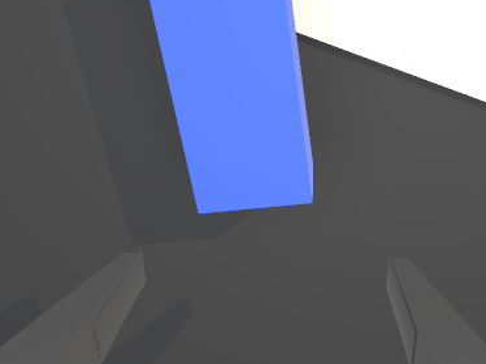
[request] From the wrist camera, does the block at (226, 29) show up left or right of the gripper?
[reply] left
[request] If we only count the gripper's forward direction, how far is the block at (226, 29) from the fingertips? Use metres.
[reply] 0.04
